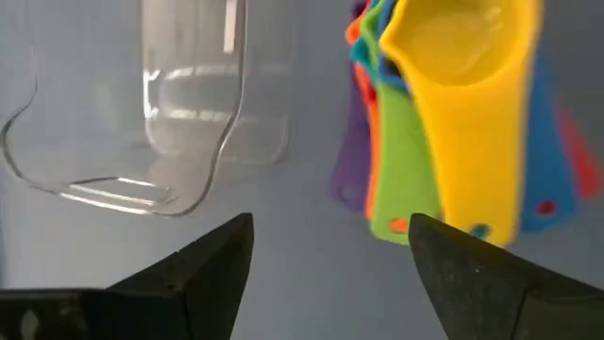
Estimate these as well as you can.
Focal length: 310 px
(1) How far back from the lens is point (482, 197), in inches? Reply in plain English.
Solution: In this image, the depth of point (482, 197) is roughly 5.9 inches.
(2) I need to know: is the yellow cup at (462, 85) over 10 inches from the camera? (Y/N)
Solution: N
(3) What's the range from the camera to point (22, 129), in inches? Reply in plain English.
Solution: The estimated depth of point (22, 129) from the camera is 13.7 inches.
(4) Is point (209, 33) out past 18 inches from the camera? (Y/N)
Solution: N
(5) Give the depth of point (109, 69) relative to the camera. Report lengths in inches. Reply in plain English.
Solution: Seen from the camera, point (109, 69) lies at a depth of 11.6 inches.
